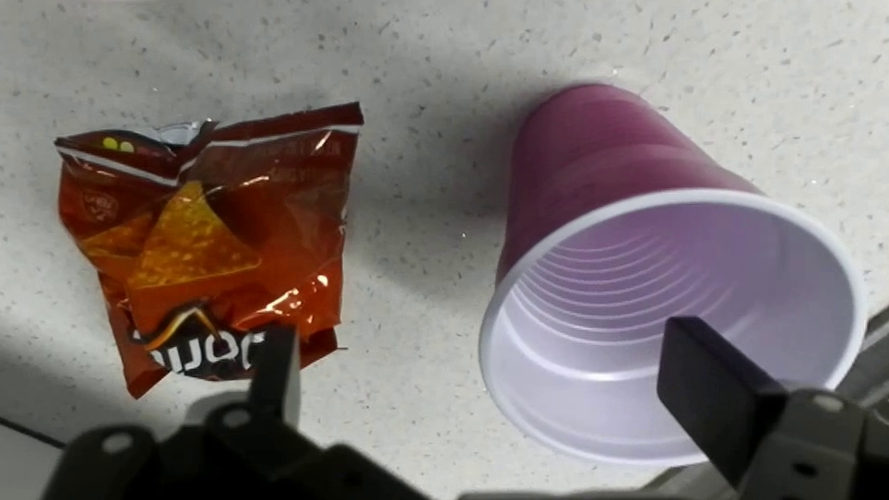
the red-brown chip bag breadth: 93 millimetres.
the red-brown chip bag observed depth: 234 millimetres.
the magenta cup @ (628,179) depth (from camera): 166 millimetres.
